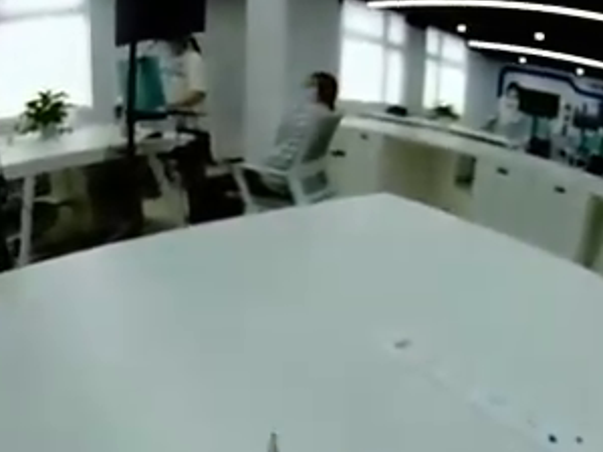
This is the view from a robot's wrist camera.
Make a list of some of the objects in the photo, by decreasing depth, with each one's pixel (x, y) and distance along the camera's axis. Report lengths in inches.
1. black monitor: [537, 103], 166.2 in
2. white cabinet: [355, 158], 128.9 in
3. green potted plant: [47, 111], 105.8 in
4. white cabinet: [499, 198], 91.9 in
5. office chair: [305, 180], 87.0 in
6. white cabinet: [557, 208], 79.3 in

